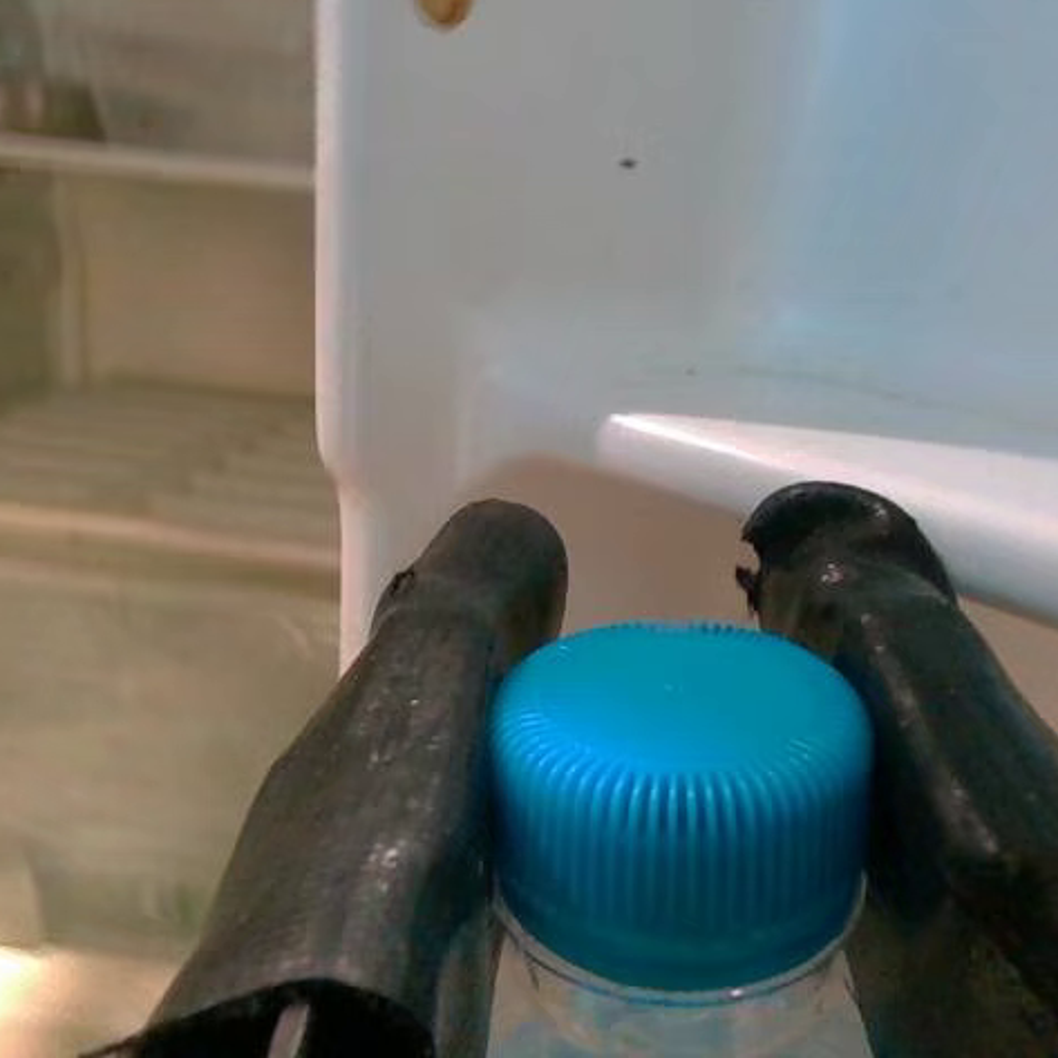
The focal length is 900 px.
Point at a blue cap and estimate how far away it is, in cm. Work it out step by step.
Pixel: (685, 766)
Endpoints: (495, 807), (866, 807)
Size in pixels = 866 - 495 = 371 px
Real size ≈ 2.6 cm
Distance = focal length * real size / size in pixels = 900 * 2.6 / 371 = 6.3 cm
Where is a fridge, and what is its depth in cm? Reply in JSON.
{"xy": [336, 265], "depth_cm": 10.8}
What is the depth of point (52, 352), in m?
0.59
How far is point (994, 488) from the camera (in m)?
0.09
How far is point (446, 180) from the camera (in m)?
0.11
